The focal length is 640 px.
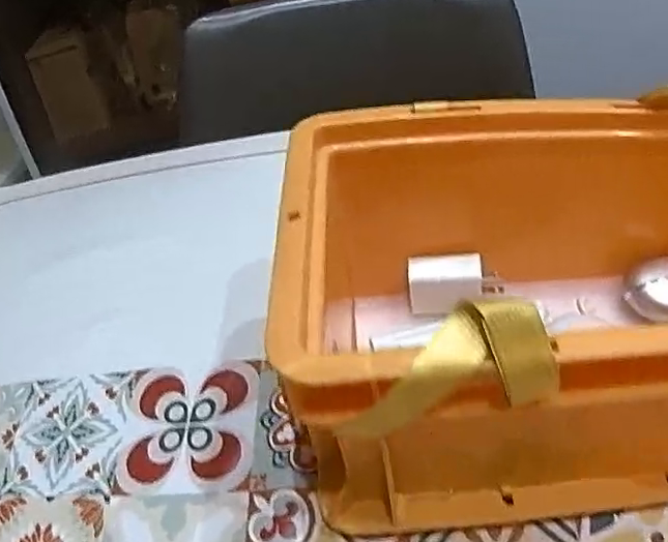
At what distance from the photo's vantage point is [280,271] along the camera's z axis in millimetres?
268

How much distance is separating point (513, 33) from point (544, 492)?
50.7 cm

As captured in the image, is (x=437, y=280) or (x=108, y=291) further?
(x=108, y=291)

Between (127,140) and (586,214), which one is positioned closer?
(586,214)

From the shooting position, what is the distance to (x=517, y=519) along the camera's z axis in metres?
0.300

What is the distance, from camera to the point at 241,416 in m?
0.392

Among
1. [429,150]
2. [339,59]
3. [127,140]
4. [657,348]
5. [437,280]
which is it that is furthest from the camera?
[127,140]

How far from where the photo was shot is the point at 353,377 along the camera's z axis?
0.222 m

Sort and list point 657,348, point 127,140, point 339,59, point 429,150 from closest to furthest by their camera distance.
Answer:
point 657,348 → point 429,150 → point 339,59 → point 127,140

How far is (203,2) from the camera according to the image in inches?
39.92

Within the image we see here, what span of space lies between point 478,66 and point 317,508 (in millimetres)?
502

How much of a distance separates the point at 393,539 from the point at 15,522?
9.65 inches

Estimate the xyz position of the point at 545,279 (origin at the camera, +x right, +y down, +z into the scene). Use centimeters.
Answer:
(14.5, 0.4, 42.4)

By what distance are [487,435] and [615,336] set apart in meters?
0.080

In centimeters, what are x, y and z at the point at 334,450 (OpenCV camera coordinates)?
(-0.1, 9.5, 32.8)

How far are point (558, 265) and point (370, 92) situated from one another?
334mm

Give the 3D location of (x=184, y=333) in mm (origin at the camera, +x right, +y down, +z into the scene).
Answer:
(-109, 43, 454)

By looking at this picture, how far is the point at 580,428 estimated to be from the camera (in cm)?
26.6

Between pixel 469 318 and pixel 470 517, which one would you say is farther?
pixel 470 517

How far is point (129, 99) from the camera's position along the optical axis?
1.194 meters

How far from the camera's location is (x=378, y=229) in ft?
1.300

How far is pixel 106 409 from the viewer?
41.2cm

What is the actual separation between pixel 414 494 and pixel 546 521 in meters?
0.075
